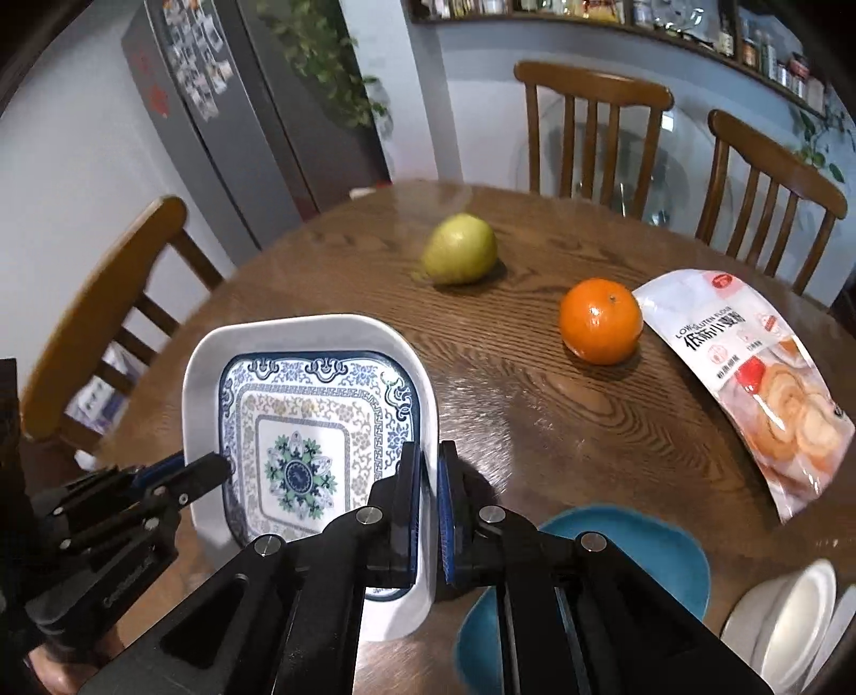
Someone behind the camera has a finger on the pear @ 459,248. Should I tell them to slide it right or left to reach the orange @ 600,320?
A: right
B: left
Answer:
A
To swap the pear @ 459,248 and the orange @ 600,320, which way should someone at the camera slide the pear @ 459,248, right or left?
A: right
B: left
Answer:
A
